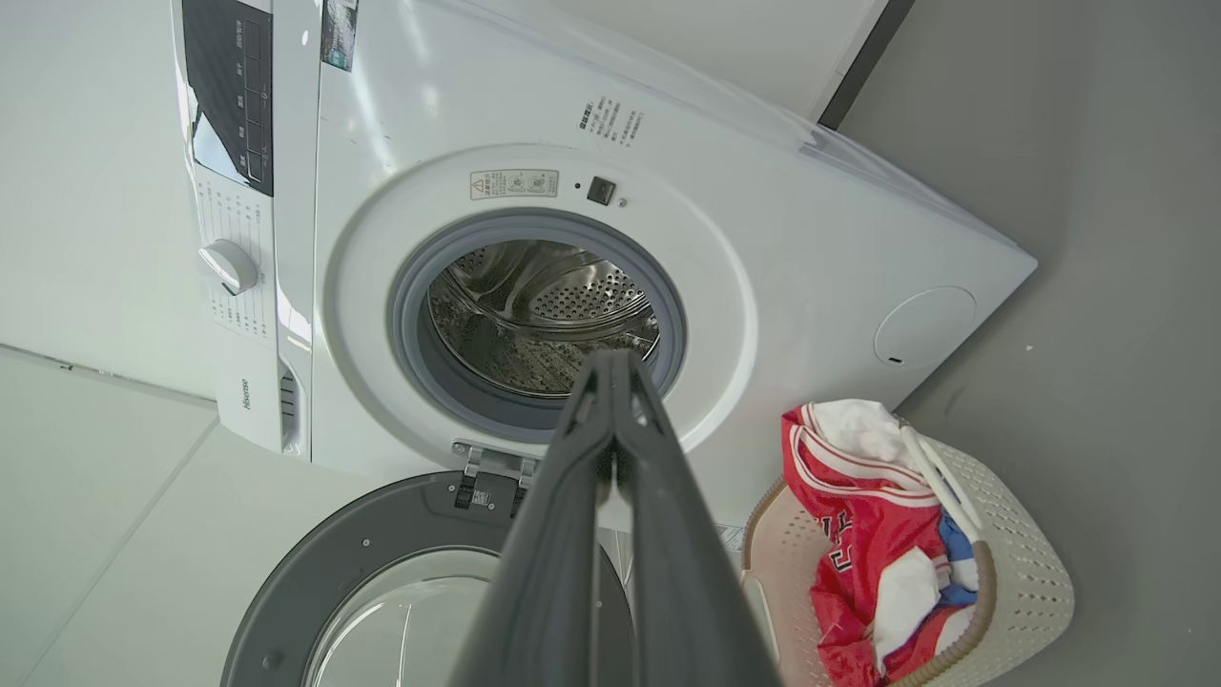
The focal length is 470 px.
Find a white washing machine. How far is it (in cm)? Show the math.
Location: (498, 198)
Edge pixels: (198, 211), (997, 306)
Size in the image = √((997 - 198)² + (306 - 211)²) = 805 px
Actual size ≈ 83.1 cm
Depth = focal length × actual size / size in the image = 470 × 83.1 / 805 = 48.5 cm
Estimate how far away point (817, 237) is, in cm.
45.0
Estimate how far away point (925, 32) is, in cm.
77.5
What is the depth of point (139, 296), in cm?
113.1
